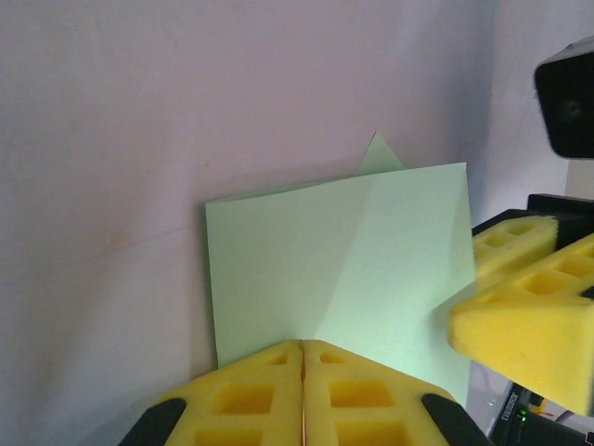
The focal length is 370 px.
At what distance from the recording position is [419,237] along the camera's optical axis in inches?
4.69

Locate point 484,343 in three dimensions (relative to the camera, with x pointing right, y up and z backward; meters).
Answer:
(0.059, -0.038, -0.114)

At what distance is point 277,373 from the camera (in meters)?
0.072

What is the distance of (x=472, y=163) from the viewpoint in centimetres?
19.1

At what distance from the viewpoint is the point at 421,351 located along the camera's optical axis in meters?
0.125

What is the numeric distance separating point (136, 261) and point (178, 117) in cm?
2.7

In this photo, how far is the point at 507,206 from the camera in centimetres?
26.3

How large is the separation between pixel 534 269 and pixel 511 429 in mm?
347

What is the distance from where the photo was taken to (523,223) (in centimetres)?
15.1

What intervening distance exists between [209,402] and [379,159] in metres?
0.088

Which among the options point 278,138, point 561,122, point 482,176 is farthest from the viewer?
point 482,176

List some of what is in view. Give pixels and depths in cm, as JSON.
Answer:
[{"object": "paper", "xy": [353, 260], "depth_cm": 10.5}]

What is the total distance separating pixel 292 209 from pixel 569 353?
88 millimetres

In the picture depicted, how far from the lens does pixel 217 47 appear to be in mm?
70

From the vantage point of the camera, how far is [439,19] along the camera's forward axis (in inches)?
5.44

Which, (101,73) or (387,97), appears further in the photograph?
(387,97)

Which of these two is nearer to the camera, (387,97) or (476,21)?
(387,97)

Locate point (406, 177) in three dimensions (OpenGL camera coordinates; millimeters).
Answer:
(34, 14, -114)
